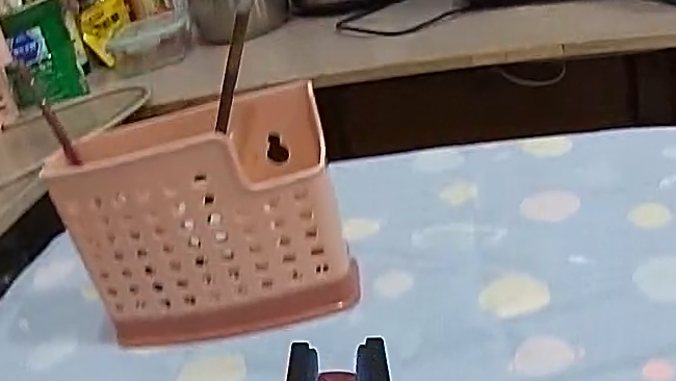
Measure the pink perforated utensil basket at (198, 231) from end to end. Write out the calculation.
Physical size ≈ 16.0 cm
Opposite edges: (172, 114), (228, 336)
Apparent size = √((228 − 172)² + (336 − 114)²) = 229 px
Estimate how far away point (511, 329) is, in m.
0.379
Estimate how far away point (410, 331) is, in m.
0.402
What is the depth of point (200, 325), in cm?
44.2
